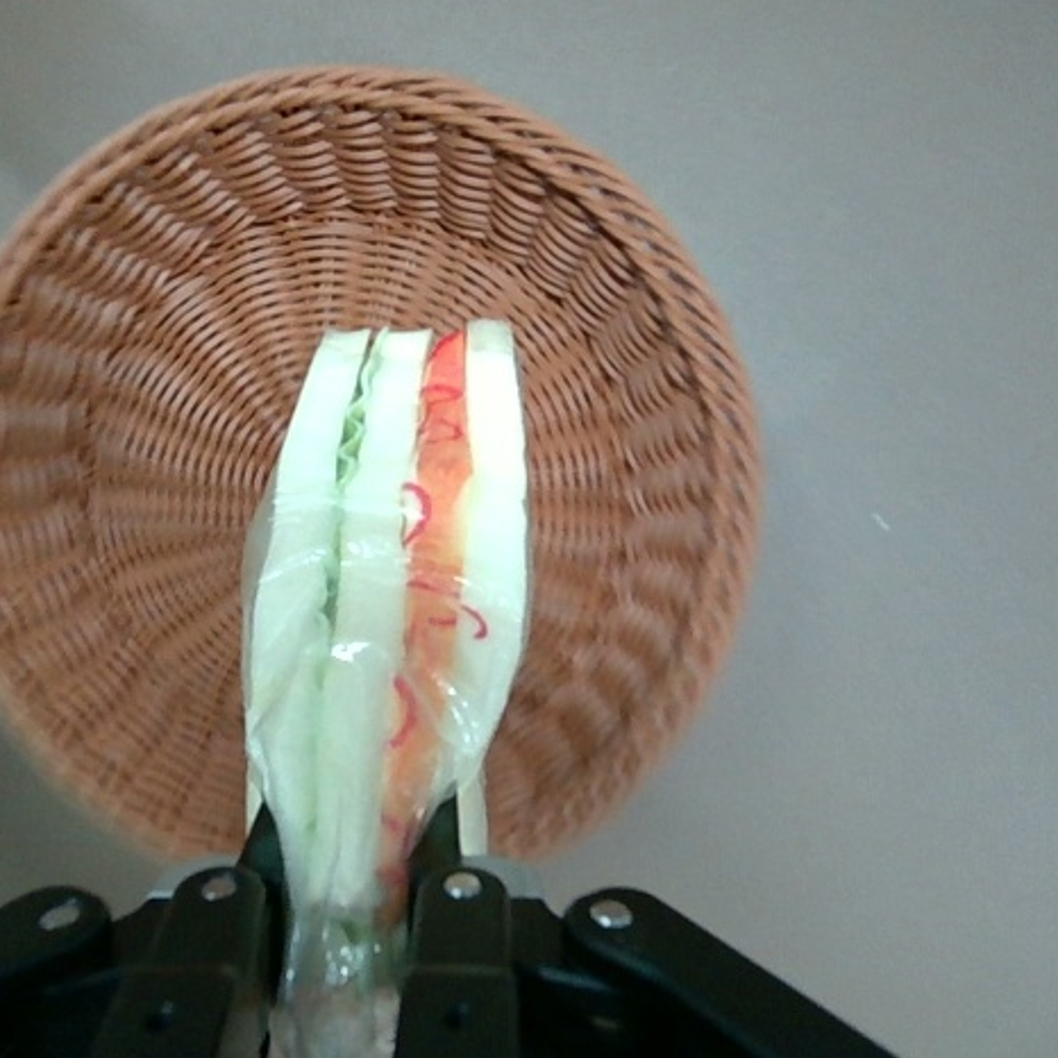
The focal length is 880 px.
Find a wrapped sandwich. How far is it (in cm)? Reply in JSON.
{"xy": [380, 639], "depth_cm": 15.2}
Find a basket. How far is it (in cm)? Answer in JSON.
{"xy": [110, 502], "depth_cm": 35.7}
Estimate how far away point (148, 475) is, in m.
0.35
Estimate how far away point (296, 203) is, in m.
0.34
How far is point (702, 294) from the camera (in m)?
0.29
